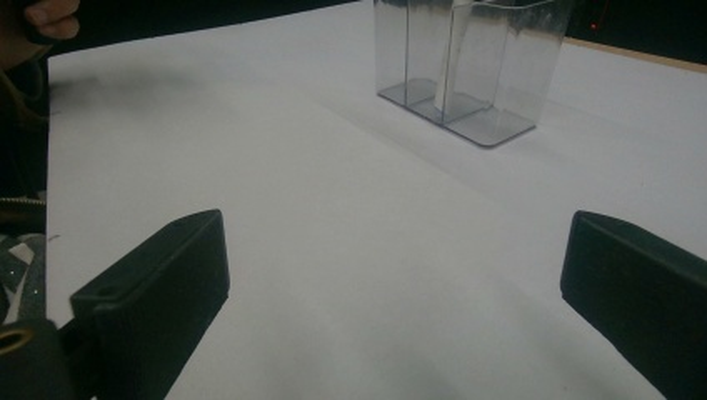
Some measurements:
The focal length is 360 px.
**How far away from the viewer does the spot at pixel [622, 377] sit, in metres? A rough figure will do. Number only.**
0.12

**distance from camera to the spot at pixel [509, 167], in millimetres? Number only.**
225

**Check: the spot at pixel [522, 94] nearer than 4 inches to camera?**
no

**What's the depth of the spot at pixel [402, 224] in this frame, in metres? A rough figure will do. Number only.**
0.19

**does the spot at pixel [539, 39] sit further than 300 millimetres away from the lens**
no

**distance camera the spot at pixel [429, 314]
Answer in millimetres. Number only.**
144

